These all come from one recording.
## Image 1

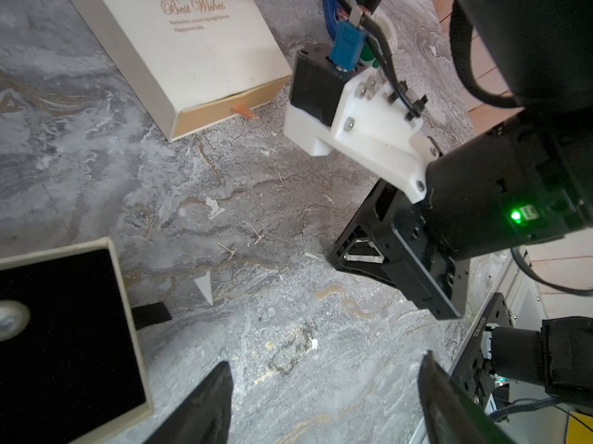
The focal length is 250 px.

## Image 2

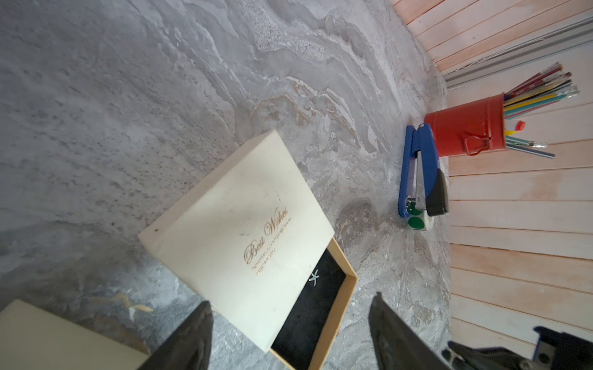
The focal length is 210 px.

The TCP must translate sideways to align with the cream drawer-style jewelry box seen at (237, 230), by 2.9 centimetres left.
